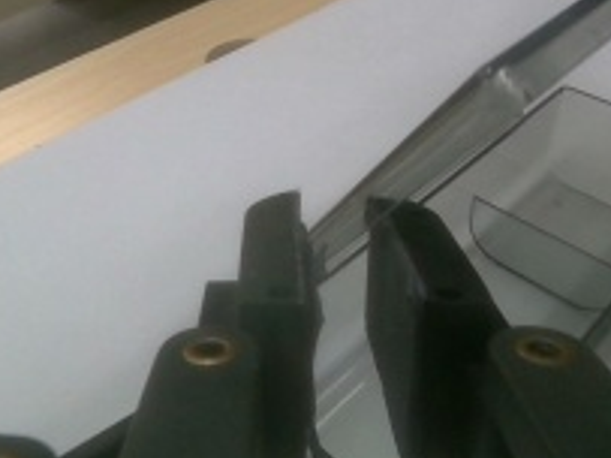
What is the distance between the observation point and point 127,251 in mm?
261

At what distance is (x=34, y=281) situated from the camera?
0.815 feet

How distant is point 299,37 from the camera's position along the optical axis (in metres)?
0.39

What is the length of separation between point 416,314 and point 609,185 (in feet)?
0.74

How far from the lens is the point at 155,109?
1.099 feet

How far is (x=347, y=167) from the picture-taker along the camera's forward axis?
298mm

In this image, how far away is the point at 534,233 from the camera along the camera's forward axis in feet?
0.76

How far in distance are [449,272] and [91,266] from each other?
0.670 feet

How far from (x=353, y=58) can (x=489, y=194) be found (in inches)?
5.43

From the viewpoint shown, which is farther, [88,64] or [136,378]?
[88,64]

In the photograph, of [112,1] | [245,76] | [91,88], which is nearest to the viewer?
[245,76]

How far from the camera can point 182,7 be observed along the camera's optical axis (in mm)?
1806

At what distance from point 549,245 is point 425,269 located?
0.545ft

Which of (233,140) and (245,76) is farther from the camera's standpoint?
(245,76)

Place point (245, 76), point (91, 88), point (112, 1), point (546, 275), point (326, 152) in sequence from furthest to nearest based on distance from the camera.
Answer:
point (112, 1) > point (91, 88) > point (245, 76) > point (326, 152) > point (546, 275)

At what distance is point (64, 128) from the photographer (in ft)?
1.20

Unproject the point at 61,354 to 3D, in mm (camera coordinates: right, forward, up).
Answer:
(-85, 224, -43)

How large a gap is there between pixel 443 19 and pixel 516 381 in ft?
1.23

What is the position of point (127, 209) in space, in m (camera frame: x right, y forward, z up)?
(-0.077, 0.279, 0.009)

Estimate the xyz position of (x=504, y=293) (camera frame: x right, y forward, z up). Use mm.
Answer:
(71, 240, -23)

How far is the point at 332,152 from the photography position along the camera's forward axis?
307 millimetres

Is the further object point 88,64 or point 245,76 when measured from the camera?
point 88,64
